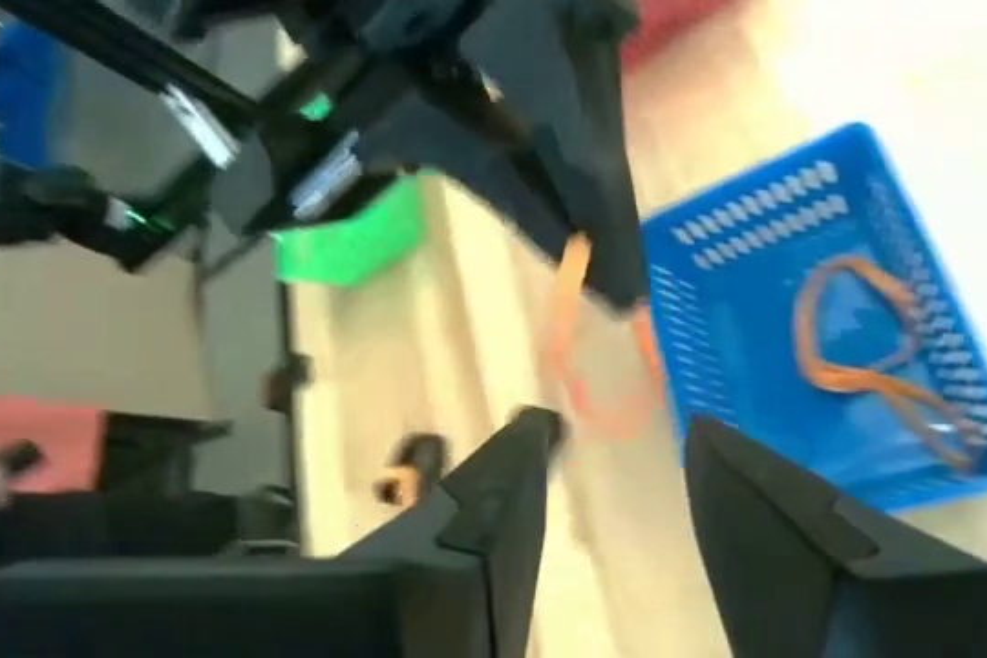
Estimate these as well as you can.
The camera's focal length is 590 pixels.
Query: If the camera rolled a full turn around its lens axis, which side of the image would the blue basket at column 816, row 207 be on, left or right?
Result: Right
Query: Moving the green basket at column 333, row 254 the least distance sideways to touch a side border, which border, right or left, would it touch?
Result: Left
